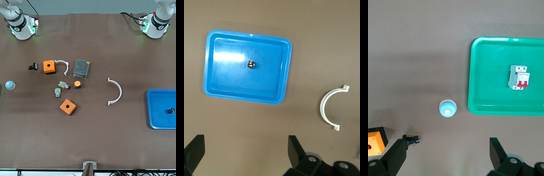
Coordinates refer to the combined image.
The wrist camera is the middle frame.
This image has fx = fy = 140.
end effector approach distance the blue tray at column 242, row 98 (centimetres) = 42.1
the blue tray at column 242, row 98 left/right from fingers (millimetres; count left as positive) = 41
